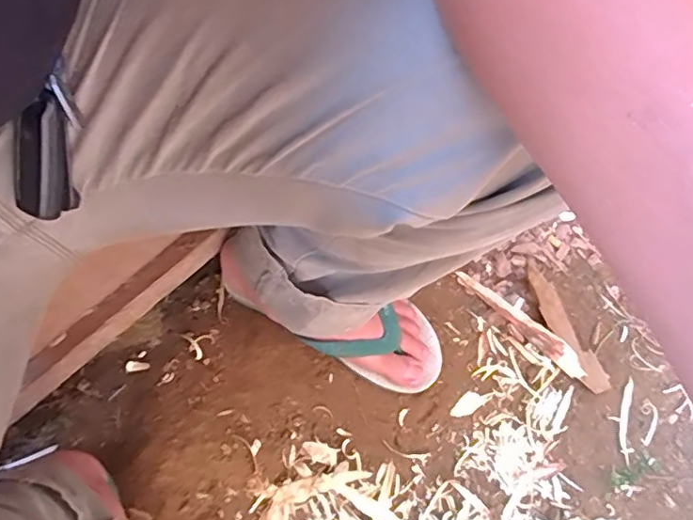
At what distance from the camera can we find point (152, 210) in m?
0.406

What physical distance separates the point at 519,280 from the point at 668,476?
270 millimetres

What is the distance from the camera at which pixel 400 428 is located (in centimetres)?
61.8

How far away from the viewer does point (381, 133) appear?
0.919 ft

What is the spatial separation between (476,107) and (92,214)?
0.271m

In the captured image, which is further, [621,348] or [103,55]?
[621,348]

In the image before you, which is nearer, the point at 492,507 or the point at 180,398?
the point at 492,507

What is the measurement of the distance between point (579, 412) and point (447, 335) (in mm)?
173

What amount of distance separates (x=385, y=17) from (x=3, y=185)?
25.5 centimetres

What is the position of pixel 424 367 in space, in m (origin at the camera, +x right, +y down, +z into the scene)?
(0.084, 0.115, 0.627)

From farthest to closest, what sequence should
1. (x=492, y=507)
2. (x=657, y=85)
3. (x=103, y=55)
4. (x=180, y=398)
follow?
(x=180, y=398)
(x=492, y=507)
(x=103, y=55)
(x=657, y=85)

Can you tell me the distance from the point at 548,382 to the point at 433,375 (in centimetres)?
13.5

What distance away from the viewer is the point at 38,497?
466 mm

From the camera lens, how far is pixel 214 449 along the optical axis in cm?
60.4

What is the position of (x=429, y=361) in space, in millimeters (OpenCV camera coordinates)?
(90, 110, 632)

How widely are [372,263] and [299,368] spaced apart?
0.853 ft

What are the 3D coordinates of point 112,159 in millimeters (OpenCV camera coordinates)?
(-137, -58, 377)

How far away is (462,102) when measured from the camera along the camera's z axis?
24.6cm

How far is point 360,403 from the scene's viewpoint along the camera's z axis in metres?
0.630

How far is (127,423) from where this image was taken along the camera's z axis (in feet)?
2.139

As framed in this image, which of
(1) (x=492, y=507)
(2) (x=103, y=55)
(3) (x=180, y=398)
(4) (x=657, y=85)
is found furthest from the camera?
(3) (x=180, y=398)

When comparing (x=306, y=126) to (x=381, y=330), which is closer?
(x=306, y=126)

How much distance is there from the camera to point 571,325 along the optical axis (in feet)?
2.159
